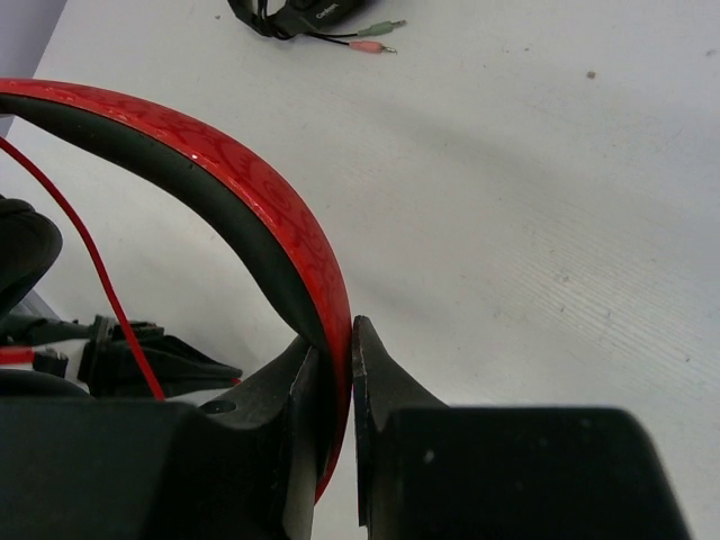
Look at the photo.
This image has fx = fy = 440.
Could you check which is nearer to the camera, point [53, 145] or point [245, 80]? point [245, 80]
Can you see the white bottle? no
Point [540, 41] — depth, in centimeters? 35.1
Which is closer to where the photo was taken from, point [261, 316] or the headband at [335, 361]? headband at [335, 361]
